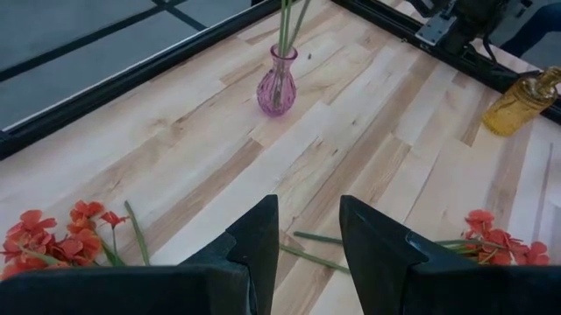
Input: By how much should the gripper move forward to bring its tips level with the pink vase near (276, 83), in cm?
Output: 32.9
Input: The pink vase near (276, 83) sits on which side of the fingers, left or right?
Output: left
